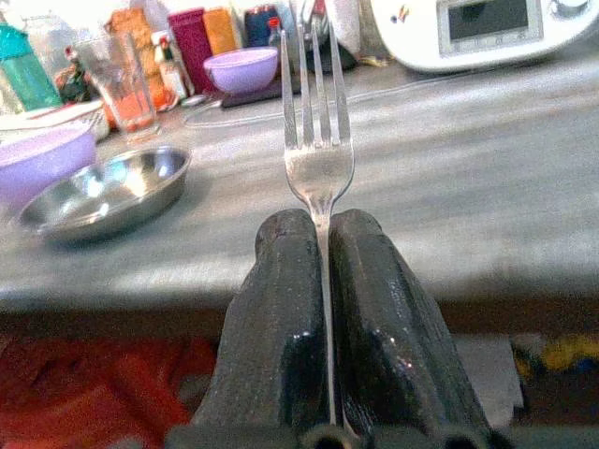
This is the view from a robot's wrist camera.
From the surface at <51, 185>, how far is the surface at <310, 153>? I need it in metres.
0.337 metres

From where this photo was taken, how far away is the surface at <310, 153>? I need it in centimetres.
12.4 centimetres

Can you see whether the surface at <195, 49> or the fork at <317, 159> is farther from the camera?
the surface at <195, 49>

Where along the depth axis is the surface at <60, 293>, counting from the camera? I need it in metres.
0.254 metres

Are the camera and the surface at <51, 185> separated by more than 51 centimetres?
no

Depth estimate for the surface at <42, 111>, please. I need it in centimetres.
63.6 centimetres

